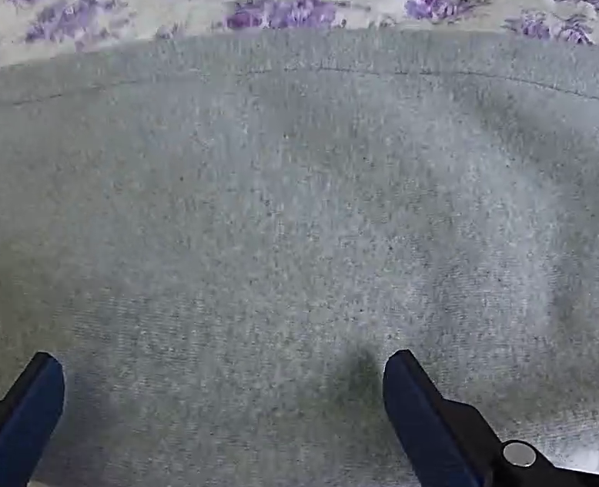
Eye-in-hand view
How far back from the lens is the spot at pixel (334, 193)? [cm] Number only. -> 16.2
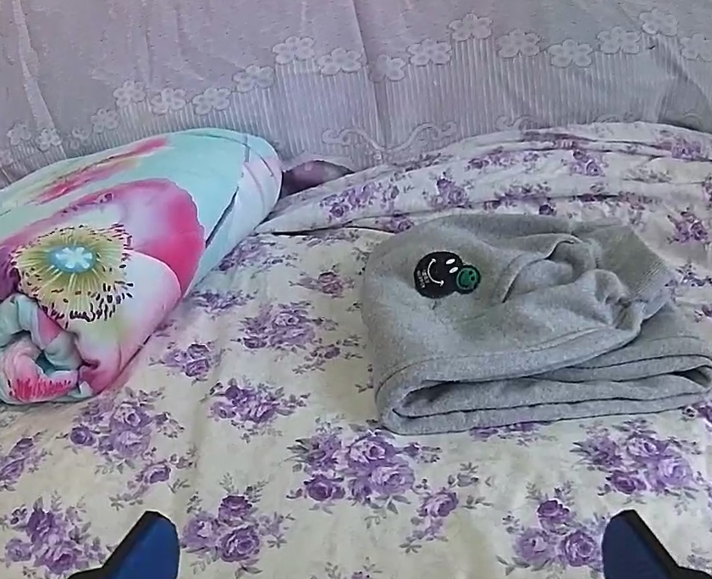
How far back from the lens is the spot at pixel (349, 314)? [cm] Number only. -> 43.9
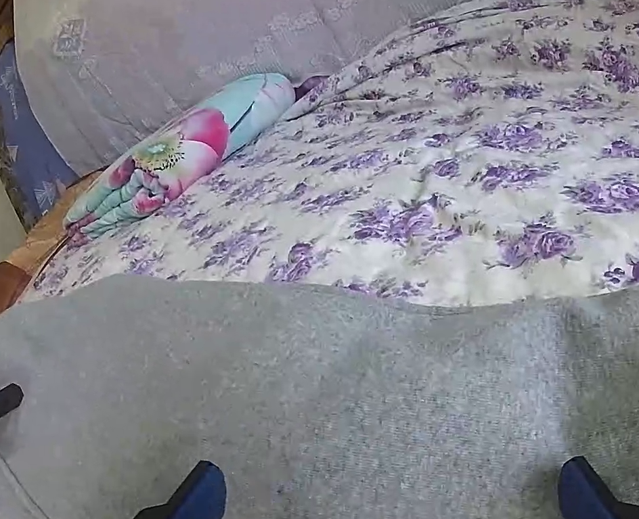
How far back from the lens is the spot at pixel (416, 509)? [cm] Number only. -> 8.9
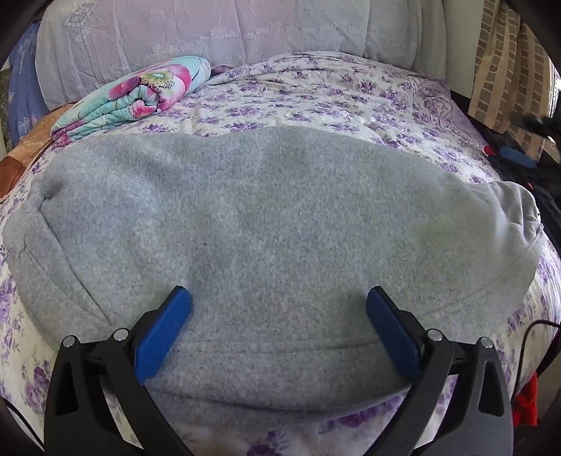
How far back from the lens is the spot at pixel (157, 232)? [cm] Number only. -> 11.6
